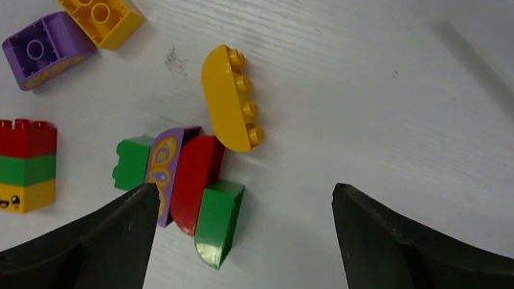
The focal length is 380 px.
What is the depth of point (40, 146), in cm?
26.2
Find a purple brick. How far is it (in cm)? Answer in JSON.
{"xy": [48, 47], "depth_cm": 25.2}
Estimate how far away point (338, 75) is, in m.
0.23
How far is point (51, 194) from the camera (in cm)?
27.7
